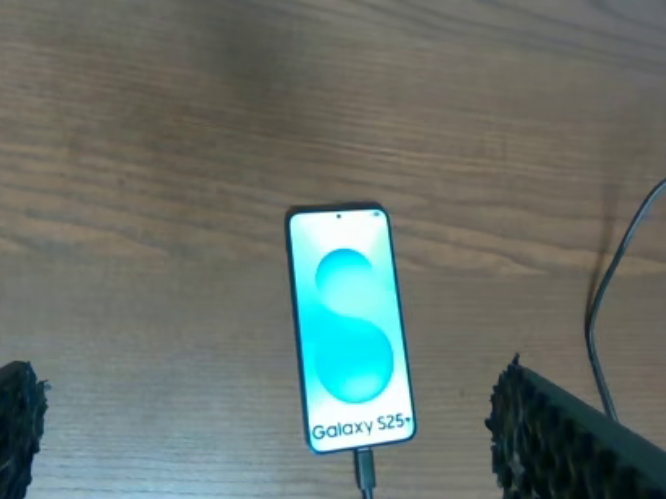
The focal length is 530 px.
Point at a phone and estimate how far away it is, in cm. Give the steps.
Position in the image: (353, 358)
Opposite edges: (338, 206), (362, 445)
Size in pixels = √((362 - 338)² + (445 - 206)²) = 240 px
Actual size ≈ 15.8 cm
Distance from the camera = focal length × actual size / size in pixels = 530 × 15.8 / 240 = 34.9 cm
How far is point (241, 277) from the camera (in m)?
0.353
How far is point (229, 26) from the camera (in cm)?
39.2
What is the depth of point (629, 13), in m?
0.491
